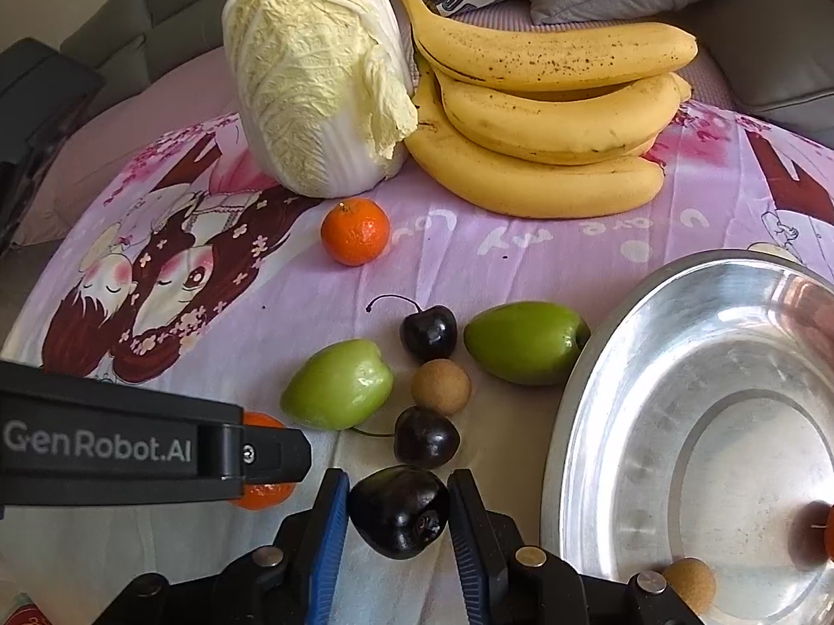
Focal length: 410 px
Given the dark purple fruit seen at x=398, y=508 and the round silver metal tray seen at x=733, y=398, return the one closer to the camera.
The dark purple fruit.
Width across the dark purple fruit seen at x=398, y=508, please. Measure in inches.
Roughly 1.1 inches.
